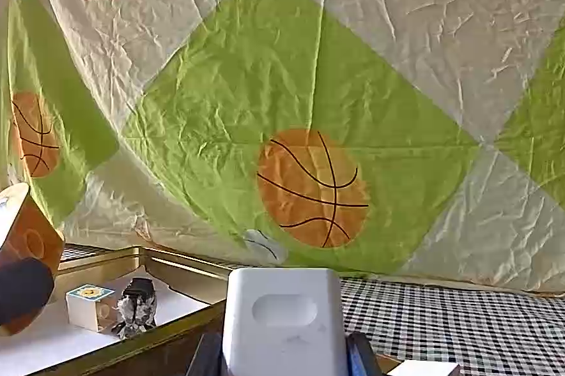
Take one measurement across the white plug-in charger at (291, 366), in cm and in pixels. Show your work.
Physical size ≈ 3.4 cm
Edges: (225, 365), (347, 367)
Apparent size = √((347 - 225)² + (367 - 365)²) = 122 px
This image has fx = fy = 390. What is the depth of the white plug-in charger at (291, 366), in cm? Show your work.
Depth = focal length · physical size / apparent size = 390 · 3.4 / 122 = 10.9 cm
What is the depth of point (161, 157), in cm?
57.2
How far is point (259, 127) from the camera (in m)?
0.527
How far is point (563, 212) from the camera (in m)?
0.460
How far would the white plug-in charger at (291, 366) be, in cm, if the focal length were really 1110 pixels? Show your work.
Depth = focal length · physical size / apparent size = 1110 · 3.4 / 122 = 30.9 cm
